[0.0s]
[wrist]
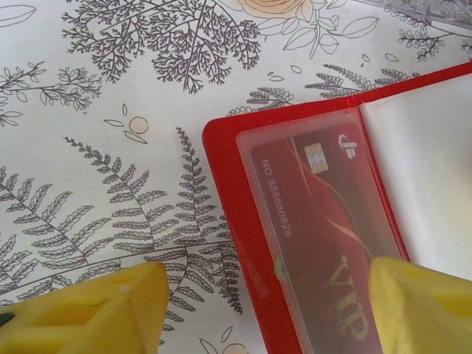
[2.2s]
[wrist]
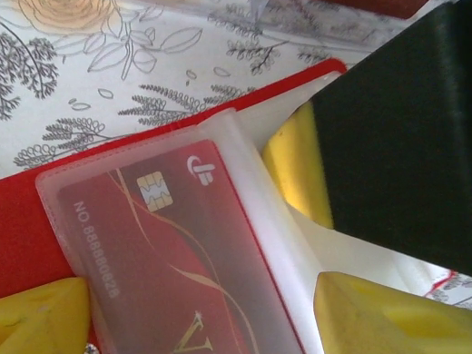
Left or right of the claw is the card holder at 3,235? left
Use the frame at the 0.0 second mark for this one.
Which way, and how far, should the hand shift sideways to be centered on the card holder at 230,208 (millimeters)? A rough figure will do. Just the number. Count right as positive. -14
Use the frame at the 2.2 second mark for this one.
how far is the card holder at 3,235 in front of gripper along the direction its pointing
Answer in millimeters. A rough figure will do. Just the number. 12
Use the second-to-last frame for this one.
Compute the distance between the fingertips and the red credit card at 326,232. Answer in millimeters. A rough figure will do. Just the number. 39
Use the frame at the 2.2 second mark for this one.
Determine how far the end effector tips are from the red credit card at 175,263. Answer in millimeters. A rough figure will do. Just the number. 13
